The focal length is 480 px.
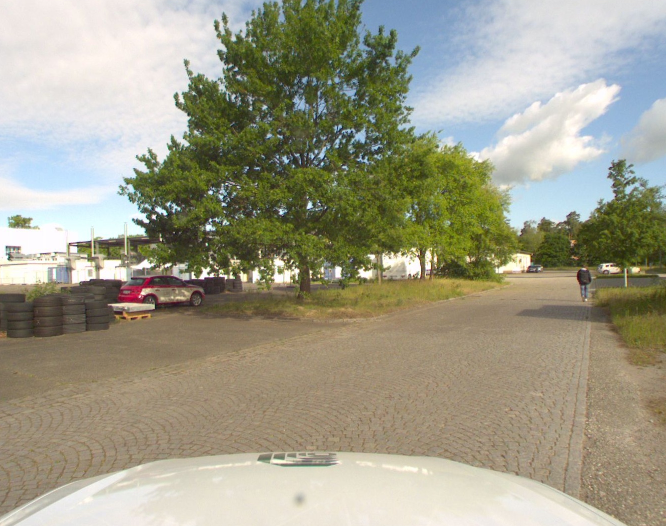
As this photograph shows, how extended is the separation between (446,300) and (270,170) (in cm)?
1104

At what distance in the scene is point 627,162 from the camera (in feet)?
199

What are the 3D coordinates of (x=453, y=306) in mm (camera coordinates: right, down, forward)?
(4984, 1816, 21093)

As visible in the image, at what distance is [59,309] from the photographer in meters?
12.0

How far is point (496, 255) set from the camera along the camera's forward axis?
137 ft

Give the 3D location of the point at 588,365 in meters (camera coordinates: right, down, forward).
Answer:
(3.79, 1.52, 7.64)

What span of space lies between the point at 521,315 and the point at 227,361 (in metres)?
10.7

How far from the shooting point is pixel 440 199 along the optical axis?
1239 inches

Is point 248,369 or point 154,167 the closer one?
point 248,369

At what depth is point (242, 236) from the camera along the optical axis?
43.1 feet

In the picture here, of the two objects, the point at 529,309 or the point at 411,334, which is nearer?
the point at 411,334

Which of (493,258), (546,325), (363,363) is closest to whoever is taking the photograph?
(363,363)

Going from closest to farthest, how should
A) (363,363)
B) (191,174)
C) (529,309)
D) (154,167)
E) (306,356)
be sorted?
(363,363) < (306,356) < (191,174) < (154,167) < (529,309)

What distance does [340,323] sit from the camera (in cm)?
1453

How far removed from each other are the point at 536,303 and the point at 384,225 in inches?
354

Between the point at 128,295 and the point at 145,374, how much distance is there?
13.0 metres

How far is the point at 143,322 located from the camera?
49.1 feet

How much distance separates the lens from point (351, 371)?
286 inches

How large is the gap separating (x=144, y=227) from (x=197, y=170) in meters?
3.26

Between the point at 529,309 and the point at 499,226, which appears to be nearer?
the point at 529,309

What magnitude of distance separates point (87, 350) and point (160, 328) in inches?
152

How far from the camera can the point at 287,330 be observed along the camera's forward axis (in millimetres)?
12570

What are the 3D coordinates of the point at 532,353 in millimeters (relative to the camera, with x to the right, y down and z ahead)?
(3380, 1534, 8635)
